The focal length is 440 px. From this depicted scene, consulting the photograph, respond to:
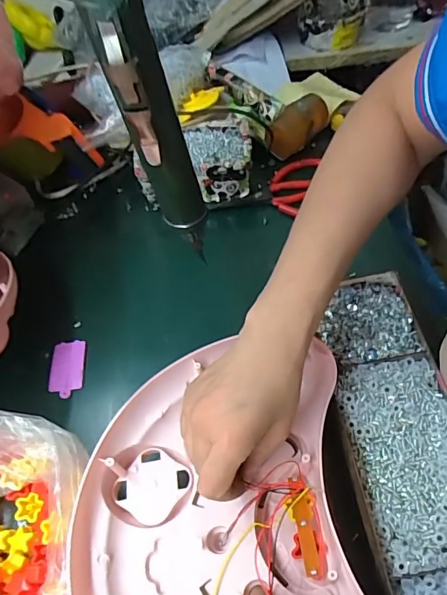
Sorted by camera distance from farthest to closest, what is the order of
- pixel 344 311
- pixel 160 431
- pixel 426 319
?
pixel 426 319, pixel 344 311, pixel 160 431

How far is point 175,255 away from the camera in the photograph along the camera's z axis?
68.3cm

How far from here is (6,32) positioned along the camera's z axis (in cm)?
54.6

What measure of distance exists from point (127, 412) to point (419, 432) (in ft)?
0.832

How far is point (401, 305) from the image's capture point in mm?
430

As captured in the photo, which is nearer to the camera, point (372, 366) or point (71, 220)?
point (372, 366)

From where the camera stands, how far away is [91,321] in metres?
0.653

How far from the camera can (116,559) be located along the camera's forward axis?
321mm

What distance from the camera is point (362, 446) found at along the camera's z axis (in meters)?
0.358

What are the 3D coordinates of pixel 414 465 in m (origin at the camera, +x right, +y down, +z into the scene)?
(0.160, 0.141, 0.335)

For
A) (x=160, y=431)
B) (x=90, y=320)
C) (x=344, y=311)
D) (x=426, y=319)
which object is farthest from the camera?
(x=426, y=319)

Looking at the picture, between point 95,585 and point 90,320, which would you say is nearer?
point 95,585

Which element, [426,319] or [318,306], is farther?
[426,319]

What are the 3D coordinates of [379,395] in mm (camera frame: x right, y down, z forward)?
(141, 90, 377)

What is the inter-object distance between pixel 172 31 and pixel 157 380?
56.7 centimetres

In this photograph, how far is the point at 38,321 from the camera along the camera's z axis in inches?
24.68

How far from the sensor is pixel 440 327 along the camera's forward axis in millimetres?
798

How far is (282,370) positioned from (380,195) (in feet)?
0.521

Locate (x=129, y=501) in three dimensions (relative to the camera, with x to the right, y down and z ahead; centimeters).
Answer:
(-7.8, 17.3, 35.7)

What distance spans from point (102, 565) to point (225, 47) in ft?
2.441

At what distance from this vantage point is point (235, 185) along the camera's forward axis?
0.623 metres

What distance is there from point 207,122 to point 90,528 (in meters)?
0.532

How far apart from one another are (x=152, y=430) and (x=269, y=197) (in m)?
0.360
